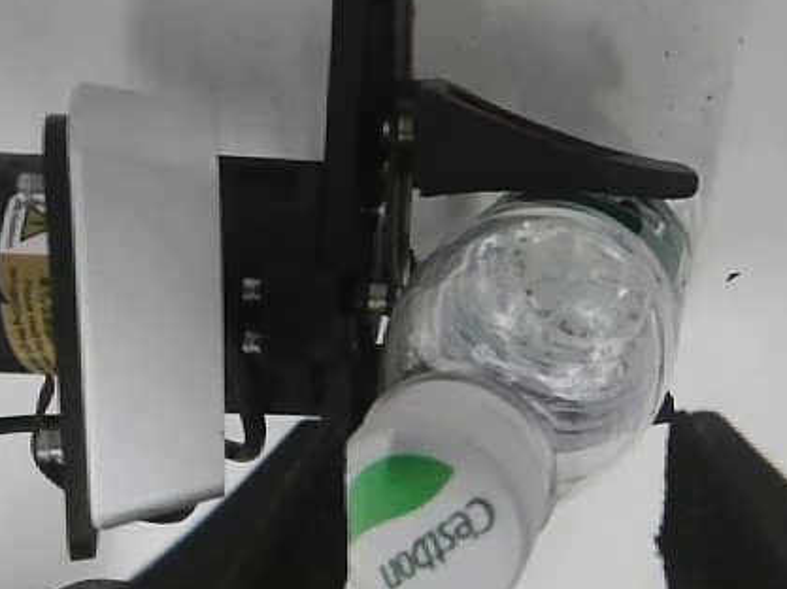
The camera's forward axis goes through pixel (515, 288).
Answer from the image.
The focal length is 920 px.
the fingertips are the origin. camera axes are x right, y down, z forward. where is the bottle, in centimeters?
(0.5, -1.7, 6.8)
